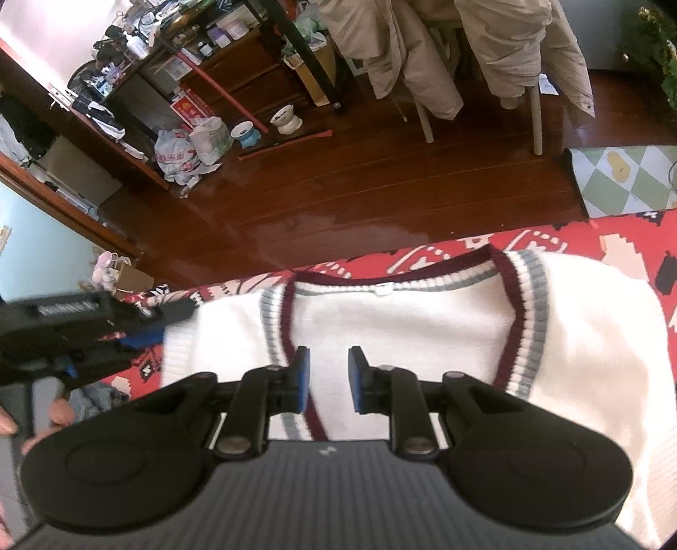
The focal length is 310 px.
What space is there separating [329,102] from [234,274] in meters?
0.801

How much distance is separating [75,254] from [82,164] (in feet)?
4.815

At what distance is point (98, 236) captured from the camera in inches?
52.89

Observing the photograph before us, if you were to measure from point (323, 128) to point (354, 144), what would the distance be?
0.724ft

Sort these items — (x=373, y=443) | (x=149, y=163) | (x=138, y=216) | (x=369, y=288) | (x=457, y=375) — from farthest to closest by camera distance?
(x=138, y=216) → (x=149, y=163) → (x=369, y=288) → (x=457, y=375) → (x=373, y=443)

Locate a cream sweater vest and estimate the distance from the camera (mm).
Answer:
[406,322], 195 mm

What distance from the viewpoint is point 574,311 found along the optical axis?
12.9 cm

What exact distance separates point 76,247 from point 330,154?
1.349m

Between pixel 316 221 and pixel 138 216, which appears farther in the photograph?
pixel 138 216

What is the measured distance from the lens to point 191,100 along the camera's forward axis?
1365mm

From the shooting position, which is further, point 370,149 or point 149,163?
point 149,163

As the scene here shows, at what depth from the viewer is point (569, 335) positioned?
12.8 centimetres

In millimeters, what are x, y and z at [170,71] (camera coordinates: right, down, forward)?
(-760, -1003, 1140)

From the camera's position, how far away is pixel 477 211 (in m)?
0.753

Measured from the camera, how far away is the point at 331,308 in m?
0.224

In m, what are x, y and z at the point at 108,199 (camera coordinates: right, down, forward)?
(-2.132, -0.768, 2.445)

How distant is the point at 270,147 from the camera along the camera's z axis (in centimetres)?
135.5

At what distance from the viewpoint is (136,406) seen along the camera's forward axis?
0.206 feet
